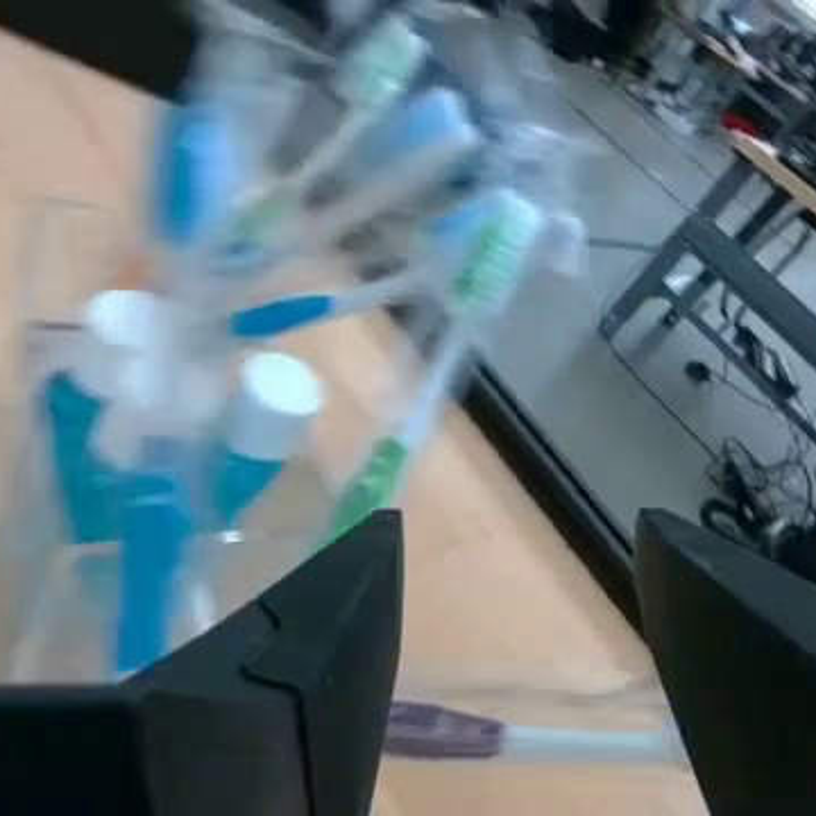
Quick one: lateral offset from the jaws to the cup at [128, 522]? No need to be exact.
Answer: 3 in to the left
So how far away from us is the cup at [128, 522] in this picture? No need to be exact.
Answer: 6 in
